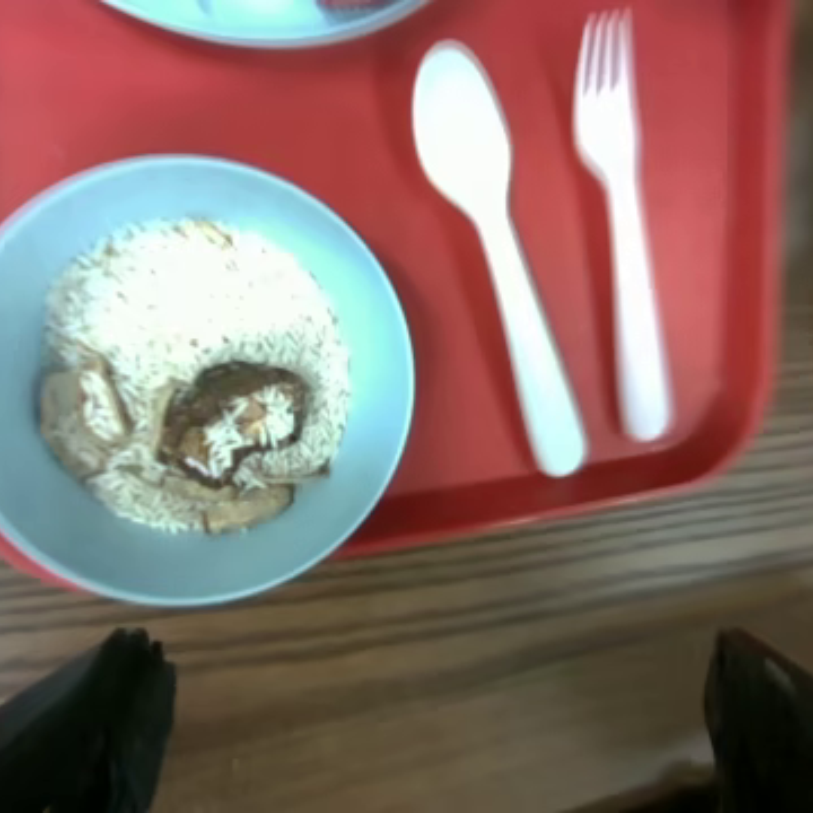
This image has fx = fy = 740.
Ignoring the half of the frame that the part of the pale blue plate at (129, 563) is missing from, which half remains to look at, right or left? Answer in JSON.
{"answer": "left"}
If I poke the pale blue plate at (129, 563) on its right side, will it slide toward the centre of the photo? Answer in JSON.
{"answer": "no"}
